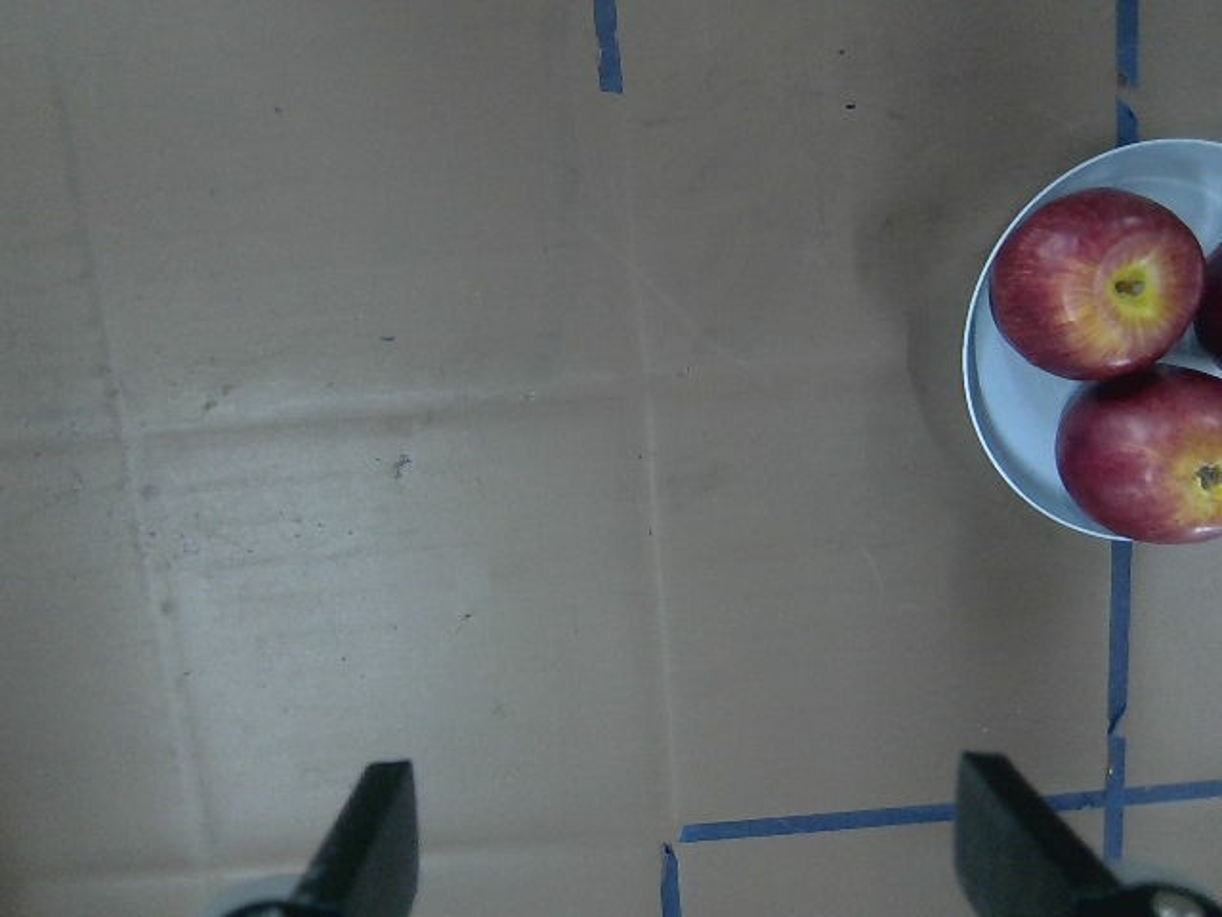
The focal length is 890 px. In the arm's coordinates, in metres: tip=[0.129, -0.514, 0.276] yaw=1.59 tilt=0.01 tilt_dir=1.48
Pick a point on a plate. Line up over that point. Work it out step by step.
Plate: at (1003, 413)
Where the gripper would land: (635, 519)
Offset right in the image: about 0.175 m
Offset up in the image: about 0.049 m
Image right, in the arm's axes = (cos(yaw), sin(yaw)) = (cos(1.59), sin(1.59)) = (-0.019, 1.000)
Image up, in the arm's axes = (-sin(yaw), cos(yaw)) = (-1.000, -0.019)
Move = offset right * image right + offset up * image up = 0.175 * (-0.019, 1.000) + 0.049 * (-1.000, -0.019) = (-0.052, 0.174) m
Target = tip + move = (0.129, -0.514) + (-0.052, 0.174) = (0.077, -0.340) m
Length of the move = sqrt((-0.052)^2 + 0.174^2) = 0.182 m
Lined up before moving (within 0.02 m)? 0.182 >= 0.02, so no
